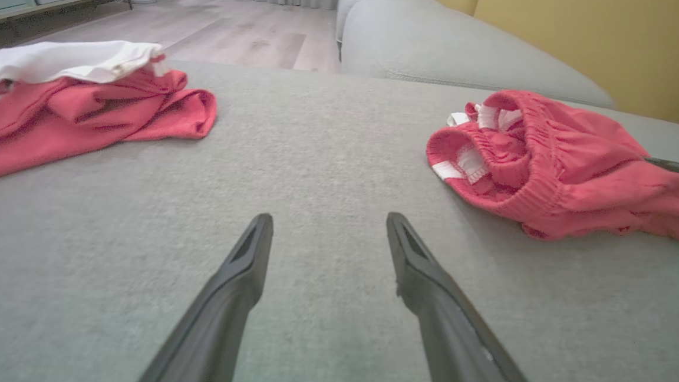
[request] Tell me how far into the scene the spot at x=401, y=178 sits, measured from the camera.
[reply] 20.3 cm.
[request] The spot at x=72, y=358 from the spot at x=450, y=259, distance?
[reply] 18.0 cm.
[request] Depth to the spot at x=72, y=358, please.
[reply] 10.6 cm.
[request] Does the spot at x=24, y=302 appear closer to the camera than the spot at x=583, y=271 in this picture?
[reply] Yes.
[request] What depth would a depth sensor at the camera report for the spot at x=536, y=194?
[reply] 14.4 cm.
